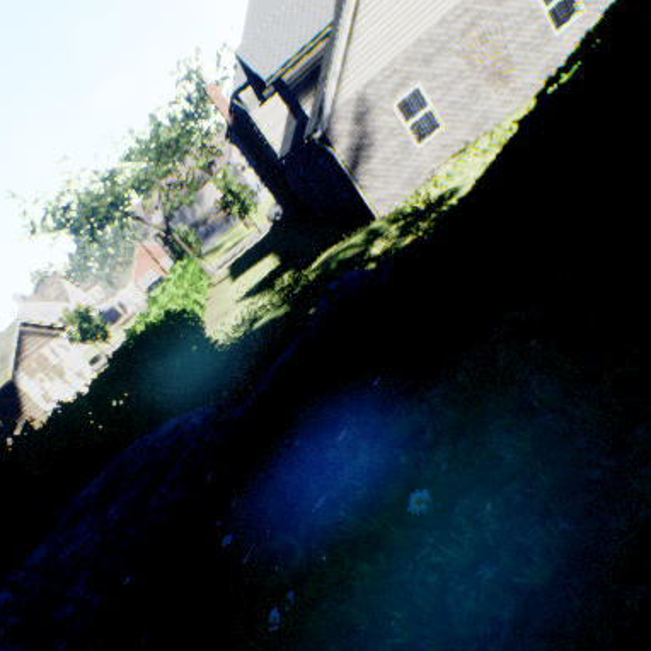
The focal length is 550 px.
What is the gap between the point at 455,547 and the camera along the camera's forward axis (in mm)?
1212

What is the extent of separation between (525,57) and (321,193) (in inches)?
358

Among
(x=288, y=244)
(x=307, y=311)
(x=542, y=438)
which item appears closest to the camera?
(x=542, y=438)

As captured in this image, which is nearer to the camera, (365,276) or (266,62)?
(365,276)

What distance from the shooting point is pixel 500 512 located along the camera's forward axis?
124cm

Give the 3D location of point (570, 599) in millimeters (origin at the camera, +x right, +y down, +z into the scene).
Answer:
(441, 499, 989)

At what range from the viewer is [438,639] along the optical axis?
1119 mm

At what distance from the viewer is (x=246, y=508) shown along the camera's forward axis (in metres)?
2.41

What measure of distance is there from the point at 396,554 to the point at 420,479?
252 mm

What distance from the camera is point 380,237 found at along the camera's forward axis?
16.7 metres

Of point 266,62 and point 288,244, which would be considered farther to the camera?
point 288,244

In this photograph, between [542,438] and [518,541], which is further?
[542,438]

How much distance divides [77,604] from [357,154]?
640 inches

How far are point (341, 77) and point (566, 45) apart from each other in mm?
6921

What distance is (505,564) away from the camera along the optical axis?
1160 mm

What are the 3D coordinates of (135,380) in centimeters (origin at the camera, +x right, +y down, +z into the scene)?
(-545, 159, 1503)

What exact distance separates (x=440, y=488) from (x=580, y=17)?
21.1 metres

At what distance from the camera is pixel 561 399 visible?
138 centimetres

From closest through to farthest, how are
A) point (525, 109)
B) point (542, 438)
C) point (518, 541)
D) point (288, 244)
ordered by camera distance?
point (518, 541)
point (542, 438)
point (525, 109)
point (288, 244)

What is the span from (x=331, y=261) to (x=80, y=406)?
28.3 ft

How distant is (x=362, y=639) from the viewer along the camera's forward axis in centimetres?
135

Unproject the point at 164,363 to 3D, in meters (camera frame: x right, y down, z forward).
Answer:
(-4.65, 1.12, 15.26)

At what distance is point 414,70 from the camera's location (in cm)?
1830
